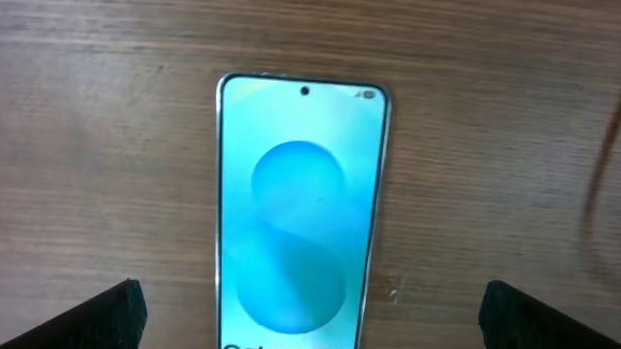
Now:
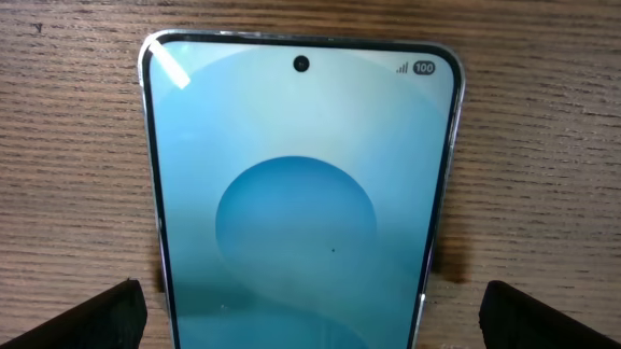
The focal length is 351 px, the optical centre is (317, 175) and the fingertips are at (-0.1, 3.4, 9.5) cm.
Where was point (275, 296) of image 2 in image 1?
[282, 227]
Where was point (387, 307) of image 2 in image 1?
[350, 237]
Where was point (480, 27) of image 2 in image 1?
[401, 75]
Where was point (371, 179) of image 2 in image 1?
[341, 155]
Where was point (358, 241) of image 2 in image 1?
[333, 194]
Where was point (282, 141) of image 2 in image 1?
[292, 132]
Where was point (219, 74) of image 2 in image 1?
[261, 96]
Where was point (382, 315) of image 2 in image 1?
[346, 242]
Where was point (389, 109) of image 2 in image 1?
[350, 116]
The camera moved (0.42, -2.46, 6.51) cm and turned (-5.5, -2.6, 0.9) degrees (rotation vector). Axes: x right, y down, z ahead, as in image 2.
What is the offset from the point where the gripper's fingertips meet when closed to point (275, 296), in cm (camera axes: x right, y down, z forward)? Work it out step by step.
Same point in image 1: (282, 227)
Lens distortion: small
With the camera's turn undone = (282, 227) rotated by (5.5, 2.6, -0.9) degrees = (299, 193)
Parallax in y = 193 - 296 = -103 px
Pixels from centre = 193 - 175 = 18 px
Depth = (focal length × move down - pixels from centre × move ahead) / parallax = (351 × (-2.46) - 18 × 6.51) / (-103) = (-863.46 - 117.18) / (-103) = -980.64 / (-103) = 9.5 cm
Right of the camera = (x - centre x) × depth / focal length = (275 - 317) × 9.5 / 351 = -1.1 cm
Down from the camera = (y - centre y) × depth / focal length = (296 - 175) × 9.5 / 351 = 3.3 cm
Offset = (right, down, depth) - fingertips = (-1.1, 3.3, 9.5) - (-0.1, 3.4, 9.5) = (-1.0, -0.1, 0.0) cm
Between the fingers? yes
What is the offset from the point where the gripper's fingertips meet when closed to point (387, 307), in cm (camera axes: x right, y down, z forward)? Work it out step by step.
Same point in image 1: (350, 237)
Lens distortion: small
With the camera's turn undone = (350, 237) rotated by (5.5, 2.6, -0.9) degrees = (366, 202)
Parallax in y = 202 - 307 = -105 px
Pixels from centre = 202 - 175 = 27 px
Depth = (focal length × move down - pixels from centre × move ahead) / parallax = (351 × (-2.46) - 27 × 6.51) / (-105) = (-863.46 - 175.77) / (-105) = -1039.23 / (-105) = 9.9 cm
Right of the camera = (x - centre x) × depth / focal length = (387 - 317) × 9.9 / 351 = 2.0 cm
Down from the camera = (y - centre y) × depth / focal length = (307 - 175) × 9.9 / 351 = 3.7 cm
Offset = (right, down, depth) - fingertips = (2.0, 3.7, 9.9) - (-0.1, 3.4, 9.5) = (2.1, 0.3, 0.4) cm
Between the fingers? maybe
